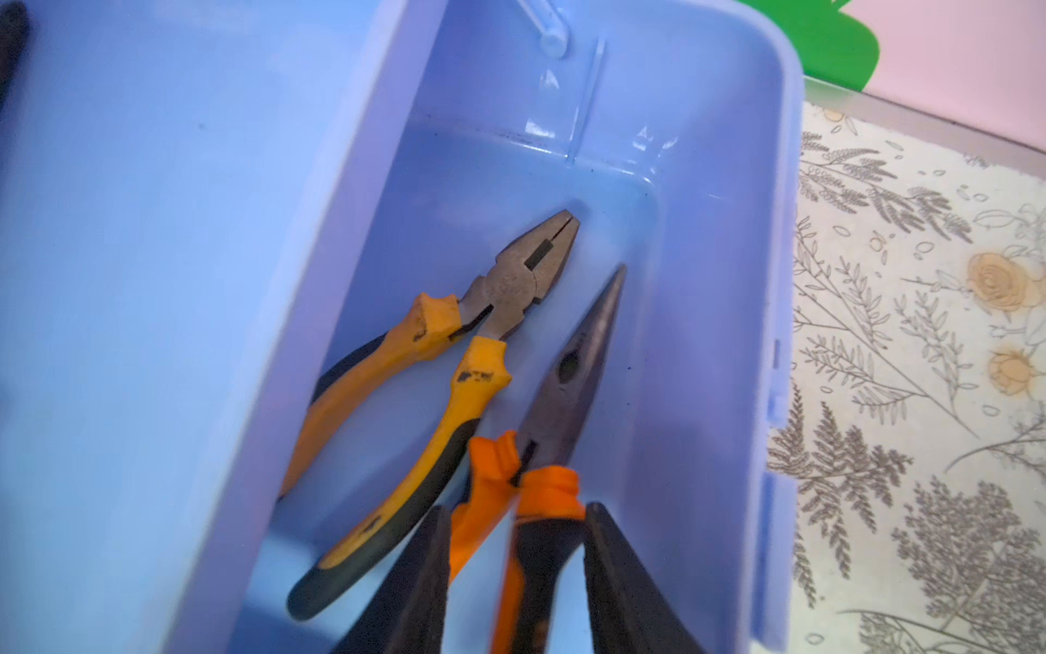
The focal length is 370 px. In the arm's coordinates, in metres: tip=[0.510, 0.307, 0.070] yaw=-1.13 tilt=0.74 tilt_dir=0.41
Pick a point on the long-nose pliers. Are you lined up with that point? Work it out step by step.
Long-nose pliers: pixel (571, 385)
Going straight down, the gripper lands at: (512, 527)
Gap right in the image ≈ 0.022 m
Gap up in the image ≈ 0.037 m
Image right, in the arm's axes = (cos(yaw), sin(yaw)) = (cos(-1.13), sin(-1.13)) = (0.427, -0.904)
Image up, in the arm's axes = (-sin(yaw), cos(yaw)) = (0.904, 0.427)
Move = gap right * image right + gap up * image up = 0.022 * (0.427, -0.904) + 0.037 * (0.904, 0.427) = (0.043, -0.004) m
Goal = tip + move = (0.510, 0.307) + (0.043, -0.004) = (0.553, 0.303) m
Distance to move = sqrt(0.043^2 + (-0.004)^2) = 0.043 m
Lined up (within 0.02 m)? 0.043 >= 0.02, so no
